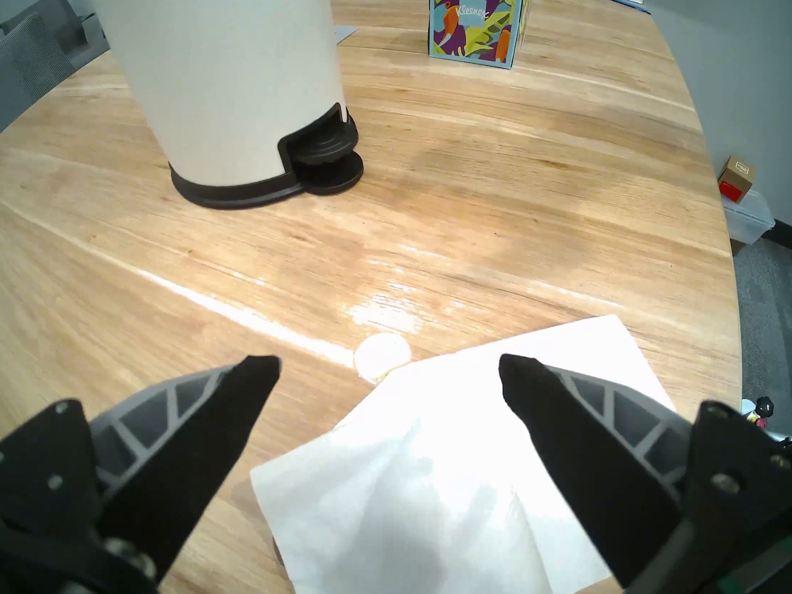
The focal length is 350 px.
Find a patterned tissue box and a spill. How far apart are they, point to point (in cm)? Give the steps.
Patterned tissue box: at (479, 10), depth ≈ 38.2 cm
Spill: at (381, 351), depth ≈ 20.2 cm
Difference across the image ≈ 37.4 cm
Depth difference = 38.2 - 20.2 = 18.0 cm
Total distance = √(difference across the image² + depth difference²) = √(37.4² + 18.0²) = 41.5 cm
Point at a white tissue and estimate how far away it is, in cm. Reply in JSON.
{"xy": [432, 486], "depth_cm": 15.8}
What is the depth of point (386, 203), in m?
0.277
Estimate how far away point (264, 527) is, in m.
0.149
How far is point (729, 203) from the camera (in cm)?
103.7
